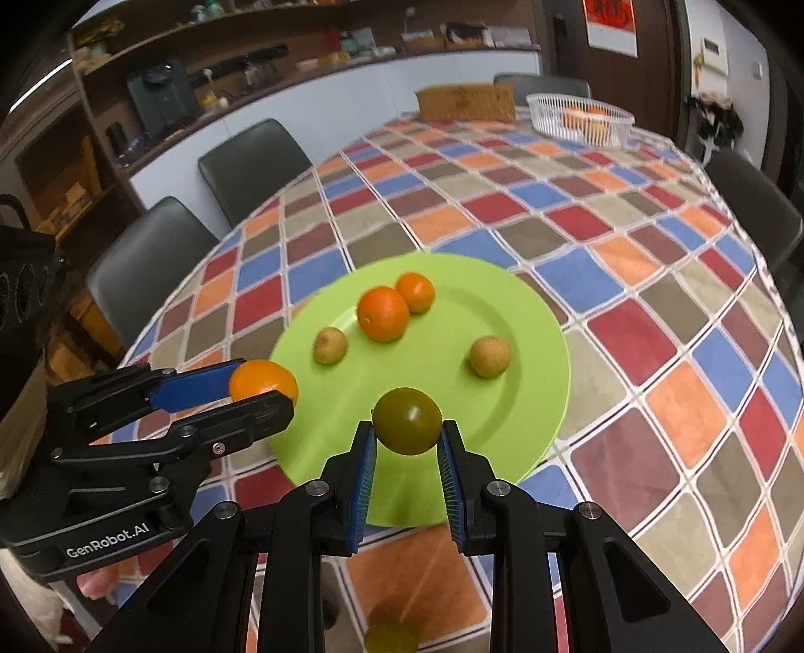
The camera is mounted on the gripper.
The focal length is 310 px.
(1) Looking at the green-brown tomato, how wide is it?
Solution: approximately 2.6 centimetres
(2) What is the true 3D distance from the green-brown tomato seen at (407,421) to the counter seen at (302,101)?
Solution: approximately 142.9 centimetres
